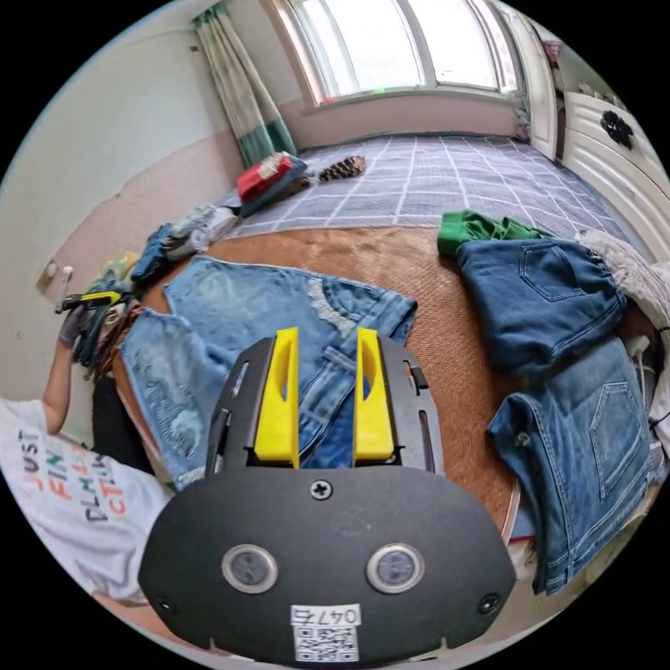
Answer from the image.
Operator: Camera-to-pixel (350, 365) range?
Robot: around 0.366 metres
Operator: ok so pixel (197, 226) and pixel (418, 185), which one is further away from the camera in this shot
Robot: pixel (197, 226)
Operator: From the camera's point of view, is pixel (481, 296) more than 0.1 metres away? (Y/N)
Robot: Y
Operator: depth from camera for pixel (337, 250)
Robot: around 0.592 metres
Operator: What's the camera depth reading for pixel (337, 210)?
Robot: around 0.750 metres
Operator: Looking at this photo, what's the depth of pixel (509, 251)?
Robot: around 0.320 metres
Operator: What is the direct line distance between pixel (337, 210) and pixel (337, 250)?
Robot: around 0.296 metres
